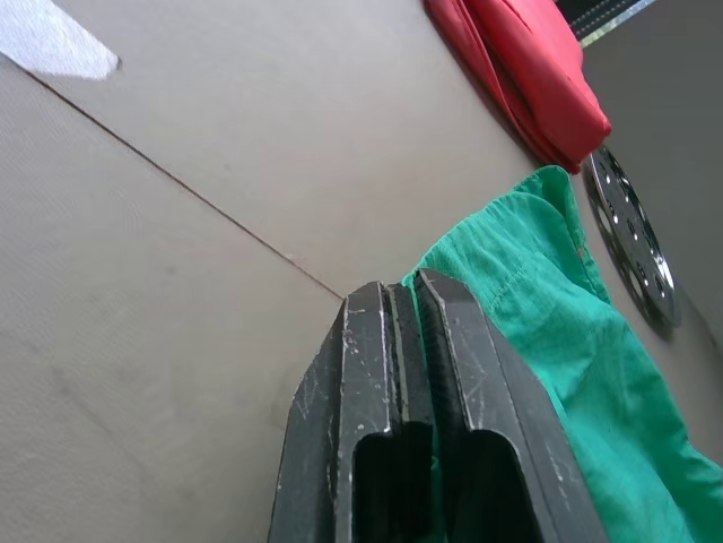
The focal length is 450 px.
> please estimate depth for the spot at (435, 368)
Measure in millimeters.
66 mm
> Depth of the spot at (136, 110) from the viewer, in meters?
0.102 m
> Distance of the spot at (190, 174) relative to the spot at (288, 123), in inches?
1.6 in
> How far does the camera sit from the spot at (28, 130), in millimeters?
85 mm
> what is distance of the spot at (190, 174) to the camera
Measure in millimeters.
104 mm
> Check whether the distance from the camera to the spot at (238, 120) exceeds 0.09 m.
yes
